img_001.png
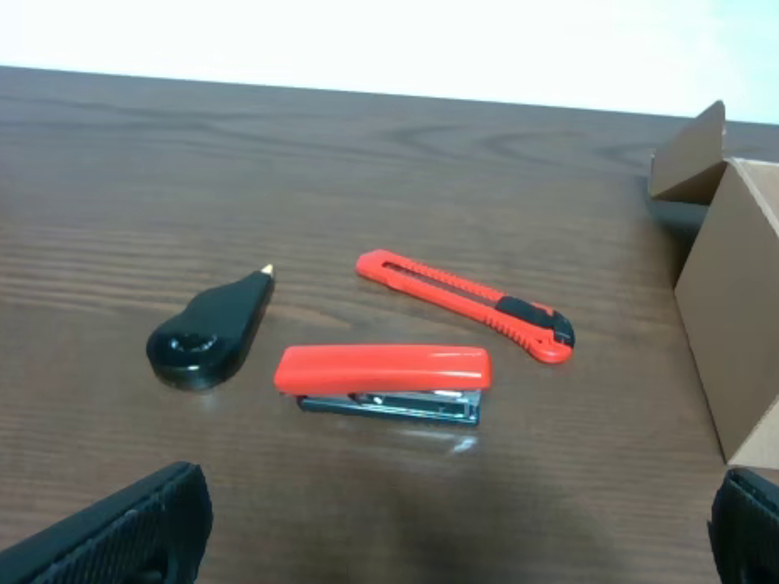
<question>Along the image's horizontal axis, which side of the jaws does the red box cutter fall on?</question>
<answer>Right</answer>
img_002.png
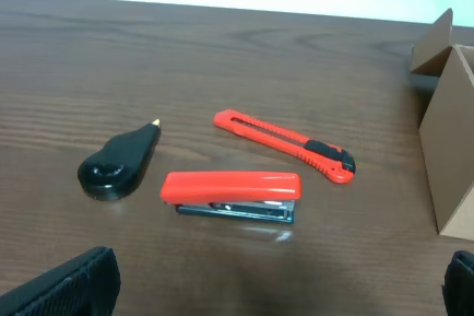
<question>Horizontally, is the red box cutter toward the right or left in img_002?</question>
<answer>Right</answer>
